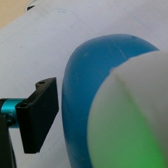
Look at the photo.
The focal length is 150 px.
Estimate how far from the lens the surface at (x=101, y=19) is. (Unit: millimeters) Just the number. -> 256
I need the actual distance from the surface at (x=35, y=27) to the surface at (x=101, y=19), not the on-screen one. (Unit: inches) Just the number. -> 4.4
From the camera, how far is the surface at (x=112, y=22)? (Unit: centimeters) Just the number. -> 25.3
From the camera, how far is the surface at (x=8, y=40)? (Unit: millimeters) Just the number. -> 260
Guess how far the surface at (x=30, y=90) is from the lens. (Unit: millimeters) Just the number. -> 231
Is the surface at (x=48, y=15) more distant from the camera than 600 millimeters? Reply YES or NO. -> NO.
